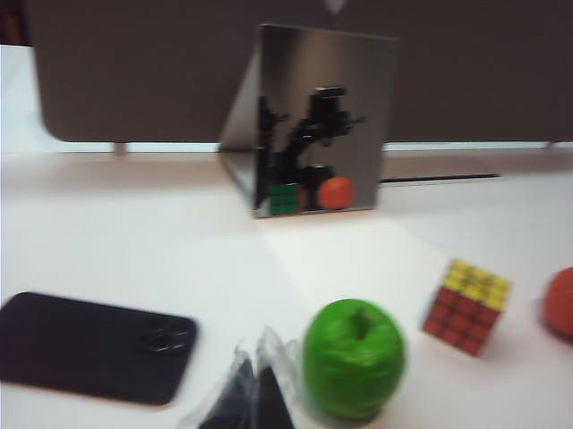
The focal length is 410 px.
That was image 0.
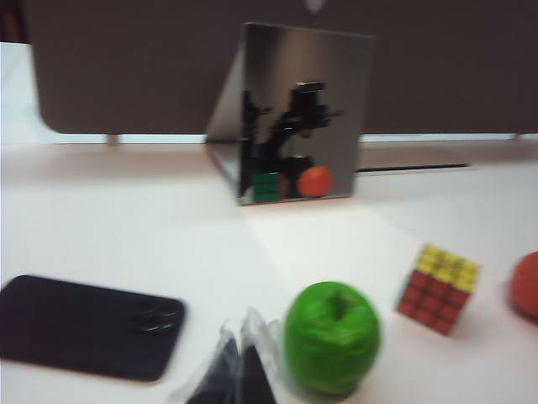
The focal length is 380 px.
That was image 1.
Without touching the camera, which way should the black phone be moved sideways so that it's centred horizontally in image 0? right
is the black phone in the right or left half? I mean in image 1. left
